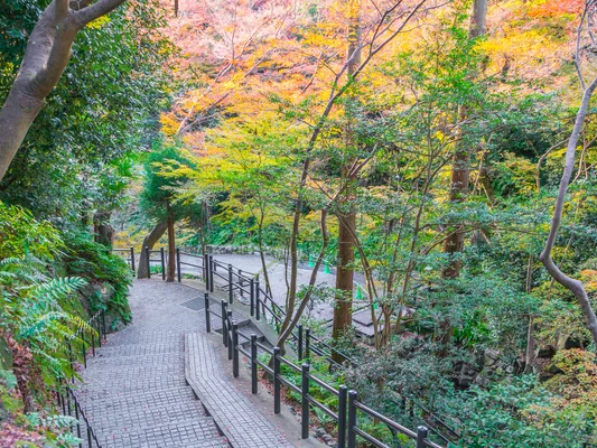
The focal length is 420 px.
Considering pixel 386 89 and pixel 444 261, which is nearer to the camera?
pixel 444 261

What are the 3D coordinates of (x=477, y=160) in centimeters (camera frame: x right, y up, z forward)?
(447, 158, 1049)

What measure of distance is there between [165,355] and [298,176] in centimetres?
377

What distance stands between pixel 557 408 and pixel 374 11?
7.99m

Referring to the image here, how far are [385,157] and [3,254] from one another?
5.48 meters

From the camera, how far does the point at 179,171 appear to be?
10.1 metres

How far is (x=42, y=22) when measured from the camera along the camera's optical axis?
3.70 meters

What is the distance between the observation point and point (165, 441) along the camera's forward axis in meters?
4.42

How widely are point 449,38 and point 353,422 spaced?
5197mm

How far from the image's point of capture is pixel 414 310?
6265mm

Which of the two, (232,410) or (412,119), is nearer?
(232,410)

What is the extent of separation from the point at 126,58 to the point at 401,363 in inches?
238

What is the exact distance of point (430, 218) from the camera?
21.5 feet

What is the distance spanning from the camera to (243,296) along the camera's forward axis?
10.8 meters

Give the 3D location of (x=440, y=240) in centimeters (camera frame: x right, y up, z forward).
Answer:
(228, -26, 673)

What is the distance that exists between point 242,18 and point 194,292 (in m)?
9.24

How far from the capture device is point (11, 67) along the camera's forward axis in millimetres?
5595

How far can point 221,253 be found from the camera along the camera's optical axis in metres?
21.9

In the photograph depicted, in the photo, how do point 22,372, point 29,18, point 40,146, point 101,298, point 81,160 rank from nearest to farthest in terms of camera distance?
point 22,372
point 29,18
point 40,146
point 81,160
point 101,298

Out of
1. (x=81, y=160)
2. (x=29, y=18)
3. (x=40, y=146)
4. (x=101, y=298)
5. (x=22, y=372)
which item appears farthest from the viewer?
(x=101, y=298)

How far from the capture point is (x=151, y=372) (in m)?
6.19

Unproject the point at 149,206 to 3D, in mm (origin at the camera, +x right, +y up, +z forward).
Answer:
(-4218, 492, 11766)

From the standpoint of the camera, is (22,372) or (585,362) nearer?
(22,372)
